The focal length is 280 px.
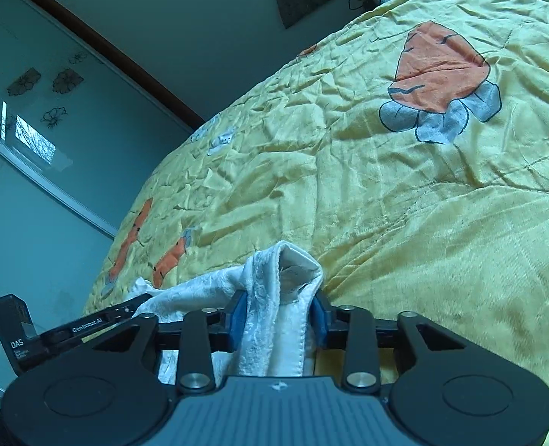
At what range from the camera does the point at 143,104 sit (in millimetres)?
1315

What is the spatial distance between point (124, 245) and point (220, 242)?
14.97 inches

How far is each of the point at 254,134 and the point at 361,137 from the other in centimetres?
19.8

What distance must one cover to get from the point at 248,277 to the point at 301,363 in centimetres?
4.7

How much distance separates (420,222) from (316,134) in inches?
6.03

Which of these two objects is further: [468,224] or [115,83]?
[115,83]

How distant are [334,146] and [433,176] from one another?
9.6 centimetres

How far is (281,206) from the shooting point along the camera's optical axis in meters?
0.23

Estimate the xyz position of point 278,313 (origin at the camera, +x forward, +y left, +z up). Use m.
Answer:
(0.124, -0.002, -0.041)

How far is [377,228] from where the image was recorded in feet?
0.49

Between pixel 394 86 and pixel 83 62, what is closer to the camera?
pixel 394 86

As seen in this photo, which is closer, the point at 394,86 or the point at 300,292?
the point at 300,292

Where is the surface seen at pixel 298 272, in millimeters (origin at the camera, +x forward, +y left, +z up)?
(135, -12, -24)

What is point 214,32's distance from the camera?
43.07 inches

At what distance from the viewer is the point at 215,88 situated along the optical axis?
136.3 cm

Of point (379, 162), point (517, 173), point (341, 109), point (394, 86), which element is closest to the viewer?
point (517, 173)

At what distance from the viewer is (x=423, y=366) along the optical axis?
5.6cm

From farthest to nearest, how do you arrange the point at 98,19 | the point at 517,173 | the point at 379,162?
the point at 98,19 > the point at 379,162 > the point at 517,173

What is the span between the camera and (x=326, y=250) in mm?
167

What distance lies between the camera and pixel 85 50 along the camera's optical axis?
3.498 ft

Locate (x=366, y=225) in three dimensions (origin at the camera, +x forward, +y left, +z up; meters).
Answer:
(0.156, -0.052, -0.001)

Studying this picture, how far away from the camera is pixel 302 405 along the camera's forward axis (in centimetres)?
4.9

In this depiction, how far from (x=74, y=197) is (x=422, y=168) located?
116.3 cm
